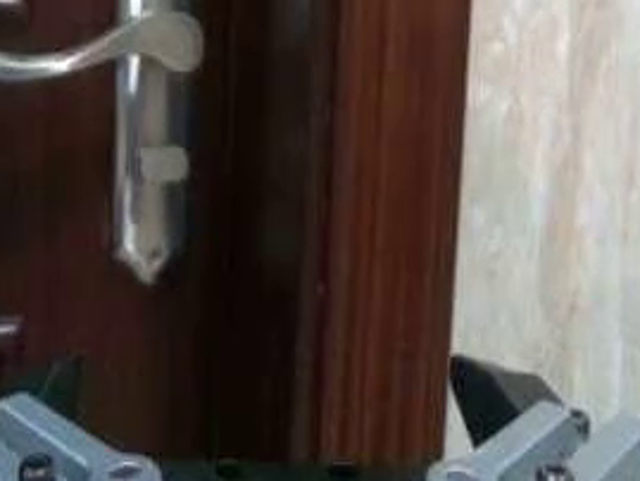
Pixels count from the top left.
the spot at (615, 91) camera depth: 43.2 cm.
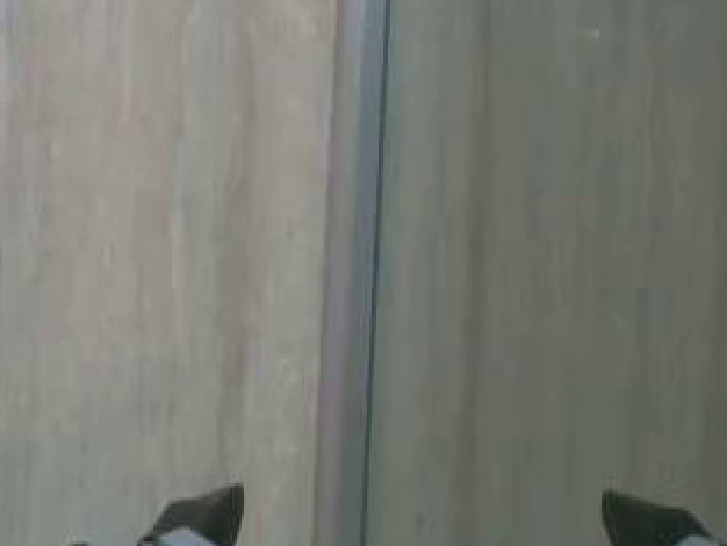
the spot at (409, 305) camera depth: 60.2 cm.
